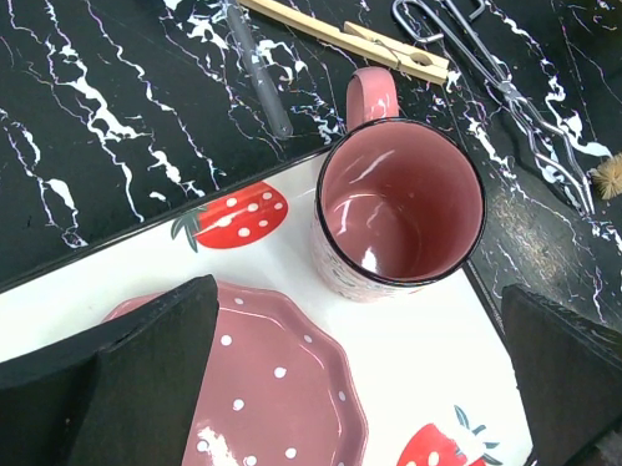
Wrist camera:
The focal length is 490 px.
Suppose the right side of the image were blacked out. Would the part of the strawberry-print tray at x=434, y=381 be hidden? Answer: Yes
If one person said the thin tube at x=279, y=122 is left of the pink cup and another said the pink cup is left of the thin tube, which claim would be wrong, the first claim or the second claim? Answer: The second claim
If the thin tube slides left in the image, does the sideways gap between it and the pink cup get smaller? Answer: No
